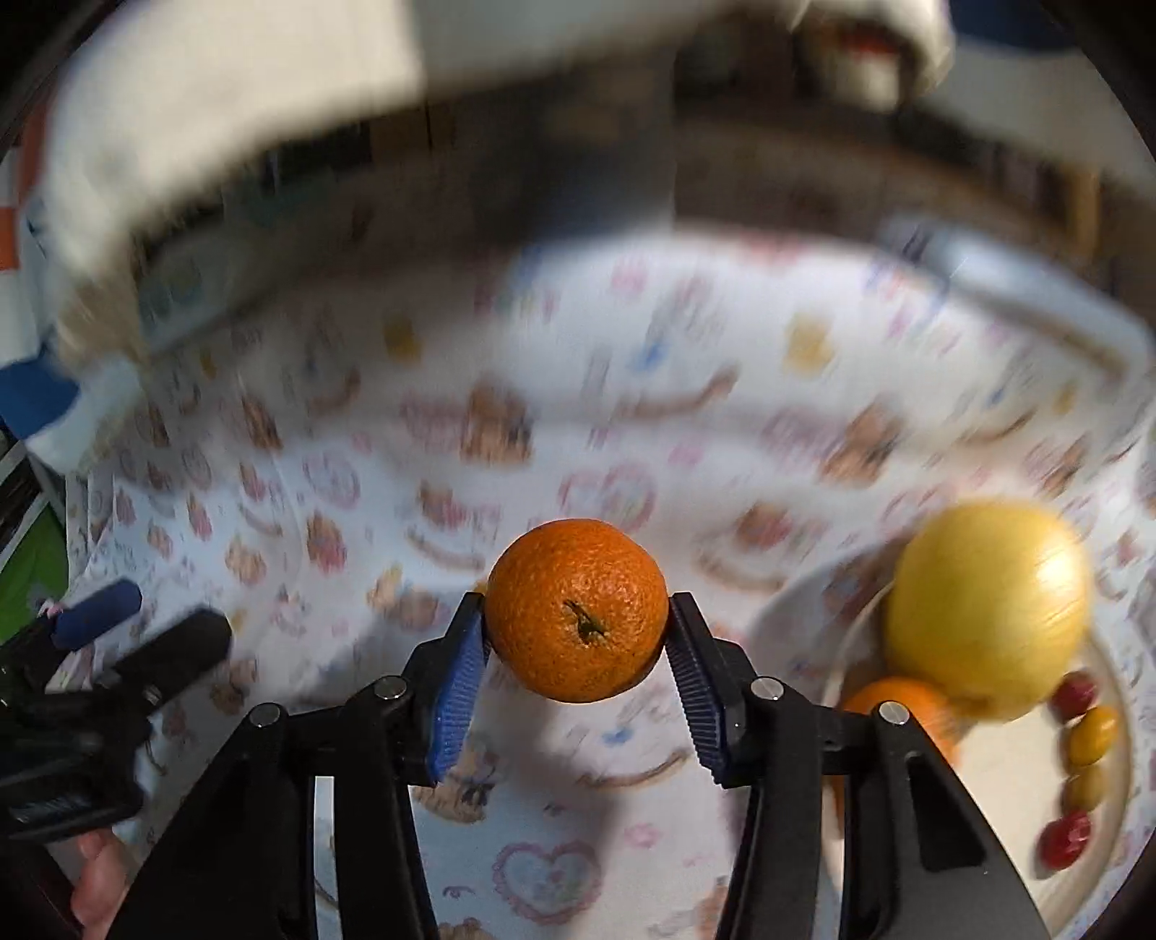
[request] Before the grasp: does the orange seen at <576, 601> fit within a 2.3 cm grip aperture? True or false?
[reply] false
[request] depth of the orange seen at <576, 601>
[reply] around 10.0 cm
